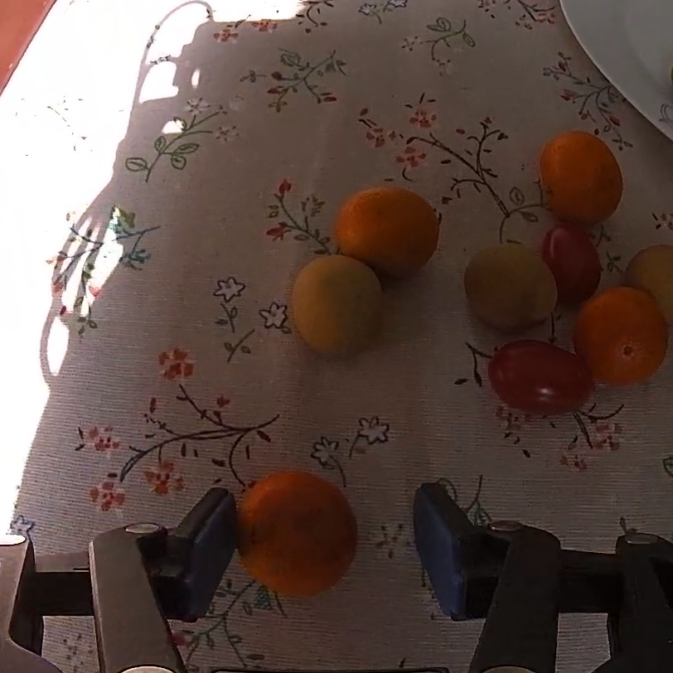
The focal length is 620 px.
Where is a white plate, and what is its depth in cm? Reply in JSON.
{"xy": [643, 2], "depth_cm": 25.6}
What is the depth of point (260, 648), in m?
0.154
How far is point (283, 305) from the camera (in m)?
0.196
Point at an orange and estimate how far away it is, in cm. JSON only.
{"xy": [293, 522], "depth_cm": 13.8}
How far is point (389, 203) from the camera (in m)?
0.182
